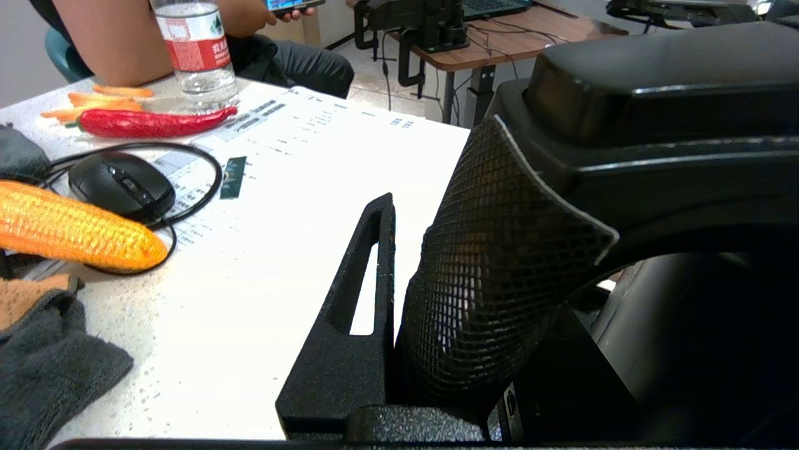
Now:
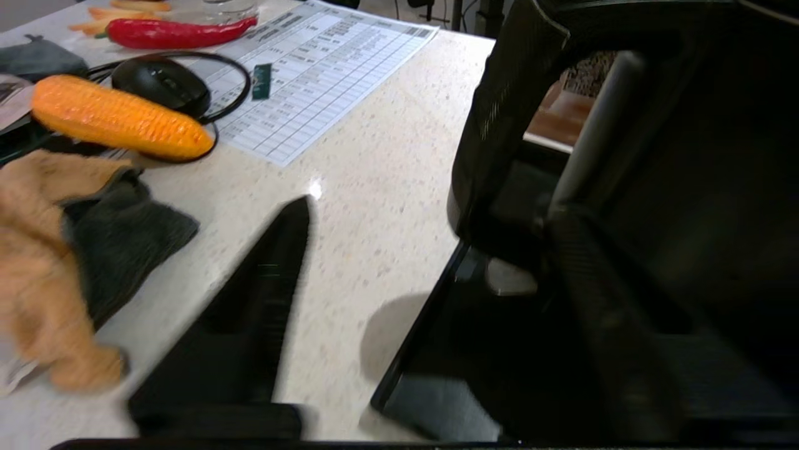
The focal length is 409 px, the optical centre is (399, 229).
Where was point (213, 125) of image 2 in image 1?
[172, 229]
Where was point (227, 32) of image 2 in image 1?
[204, 122]
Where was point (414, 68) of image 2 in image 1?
[395, 163]
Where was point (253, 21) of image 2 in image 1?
[233, 110]
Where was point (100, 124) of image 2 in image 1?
[37, 237]
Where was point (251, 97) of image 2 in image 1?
[219, 196]
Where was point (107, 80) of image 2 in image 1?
[65, 176]
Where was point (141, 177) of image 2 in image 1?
[78, 295]
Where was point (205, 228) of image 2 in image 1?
[140, 364]
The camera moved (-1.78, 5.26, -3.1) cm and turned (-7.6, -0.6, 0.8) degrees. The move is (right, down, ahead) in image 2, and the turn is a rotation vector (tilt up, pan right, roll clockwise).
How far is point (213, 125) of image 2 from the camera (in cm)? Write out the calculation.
Same point in image 1: (172, 229)
Lens distortion: small
Corrected for the turn = (172, 229) rotated by (7.6, 0.6, -0.8) degrees = (175, 178)
Disparity in y = 178 - 125 = 53 px
Pixels from centre = 178 - 229 = -51 px
Depth = (focal length · move down - pixels from centre · move ahead) / disparity = (409 · 5.26 - (-51) · (-3.1)) / 53 = (2151.34 - 158.1) / 53 = 1993.24 / 53 = 37.6 cm
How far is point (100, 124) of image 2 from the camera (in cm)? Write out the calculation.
Same point in image 1: (37, 237)
Lens distortion: small
Corrected for the turn = (37, 237) rotated by (7.6, 0.6, -0.8) degrees = (42, 188)
Disparity in y = 188 - 124 = 64 px
Pixels from centre = 188 - 229 = -41 px
Depth = (focal length · move down - pixels from centre · move ahead) / disparity = (409 · 5.26 - (-41) · (-3.1)) / 64 = (2151.34 - 127.1) / 64 = 2024.24 / 64 = 31.6 cm
